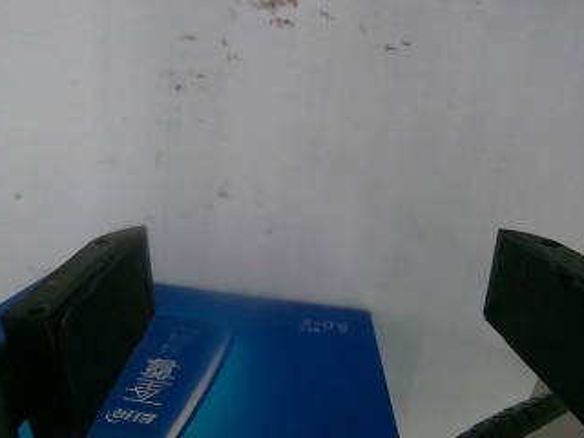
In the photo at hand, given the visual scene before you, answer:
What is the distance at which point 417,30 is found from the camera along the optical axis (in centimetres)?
24.2

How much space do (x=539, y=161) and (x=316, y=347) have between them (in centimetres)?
18.8

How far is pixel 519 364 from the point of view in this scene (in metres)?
0.308

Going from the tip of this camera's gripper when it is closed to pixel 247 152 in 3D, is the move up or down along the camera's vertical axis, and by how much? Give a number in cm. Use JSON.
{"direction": "up", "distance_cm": 5.3}

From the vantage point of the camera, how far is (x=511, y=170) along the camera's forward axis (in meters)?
0.264

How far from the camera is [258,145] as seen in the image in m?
0.267

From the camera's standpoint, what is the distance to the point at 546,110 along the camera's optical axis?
25.2 centimetres

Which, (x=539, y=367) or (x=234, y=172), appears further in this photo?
(x=234, y=172)

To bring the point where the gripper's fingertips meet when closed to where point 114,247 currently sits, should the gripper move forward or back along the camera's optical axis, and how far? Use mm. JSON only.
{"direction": "back", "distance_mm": 35}

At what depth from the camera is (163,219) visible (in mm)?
287

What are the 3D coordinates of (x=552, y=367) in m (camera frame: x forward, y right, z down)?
(0.077, 0.050, 0.029)

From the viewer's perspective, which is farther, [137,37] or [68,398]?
[137,37]

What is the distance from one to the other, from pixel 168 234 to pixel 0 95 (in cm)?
14.9

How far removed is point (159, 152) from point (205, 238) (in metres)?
0.069

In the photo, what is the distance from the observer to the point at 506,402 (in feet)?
1.045

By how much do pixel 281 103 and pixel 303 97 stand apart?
15 mm

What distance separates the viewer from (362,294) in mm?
296

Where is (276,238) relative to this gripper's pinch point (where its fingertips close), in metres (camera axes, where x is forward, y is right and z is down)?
(0.172, -0.017, 0.006)

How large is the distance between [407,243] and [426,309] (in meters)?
0.055

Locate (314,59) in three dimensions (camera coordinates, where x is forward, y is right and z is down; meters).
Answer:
(0.250, 0.014, -0.101)

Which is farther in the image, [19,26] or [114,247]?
[19,26]

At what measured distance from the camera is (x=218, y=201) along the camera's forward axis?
280 millimetres

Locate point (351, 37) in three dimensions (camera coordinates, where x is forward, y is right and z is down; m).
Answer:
(0.245, 0.036, -0.112)

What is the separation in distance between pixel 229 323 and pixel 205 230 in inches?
2.73

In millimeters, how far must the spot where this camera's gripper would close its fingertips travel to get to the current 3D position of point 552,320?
59
